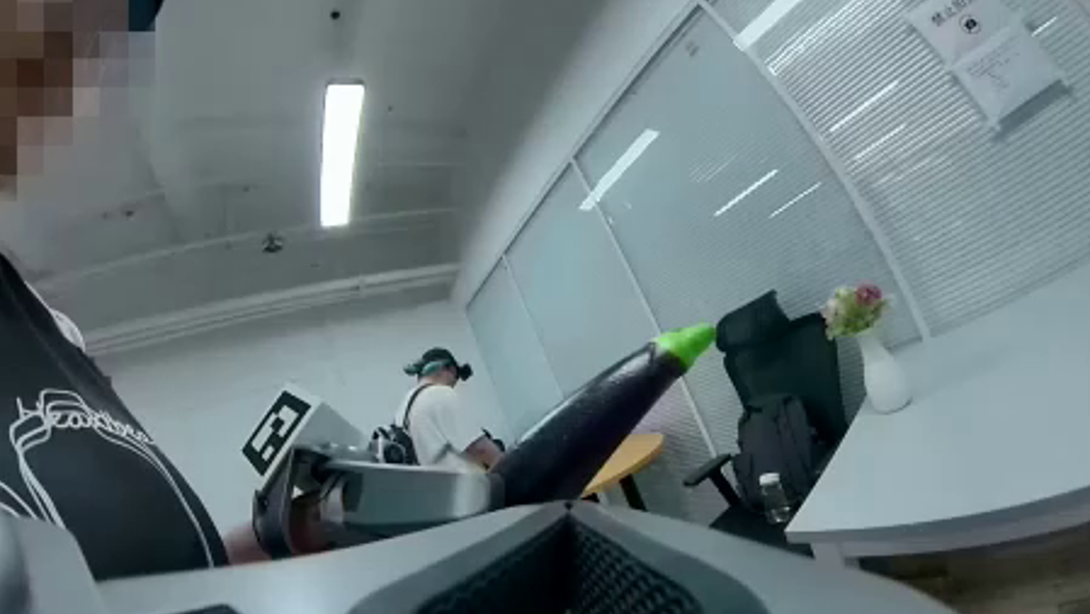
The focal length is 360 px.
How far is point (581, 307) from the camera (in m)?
2.414
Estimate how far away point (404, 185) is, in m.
3.439
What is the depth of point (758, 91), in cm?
127.1
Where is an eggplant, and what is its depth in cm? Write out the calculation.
Pixel: (598, 404)
Edges: (581, 389), (625, 438)
Span in pixels = sqrt((625 - 581)^2 + (438 - 389)^2) = 66 px
Physical span ≈ 3.1 cm
Distance from the camera = focal length * physical span / span in pixels = 360 * 3.1 / 66 = 16.9 cm
